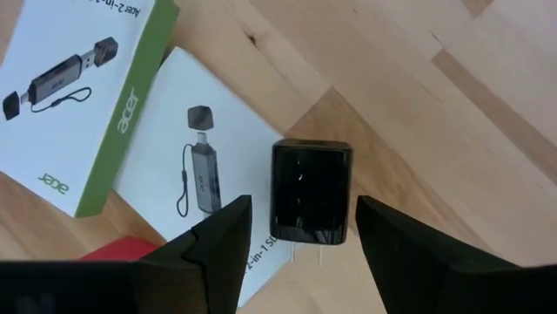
### how far left-right is the small black plug-in charger block relative to the hand
(in centimeters) Just the number. Positive means right.
0.2

### Looking at this photo, what's the depth of the small black plug-in charger block? (in centimeters) Just the number.
10.8

### How far off are the gripper fingertips from the flat white Acer card-reader box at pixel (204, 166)? (in centimeters) Just the number.
6.3

